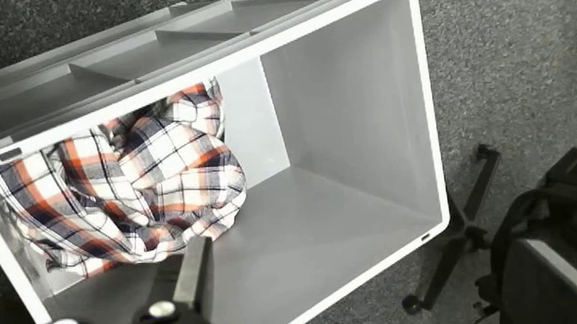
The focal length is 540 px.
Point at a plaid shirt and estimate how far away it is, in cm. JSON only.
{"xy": [128, 189], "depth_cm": 78.4}
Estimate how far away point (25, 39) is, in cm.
115.4
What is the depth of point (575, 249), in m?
1.346
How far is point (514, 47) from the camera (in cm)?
200.9
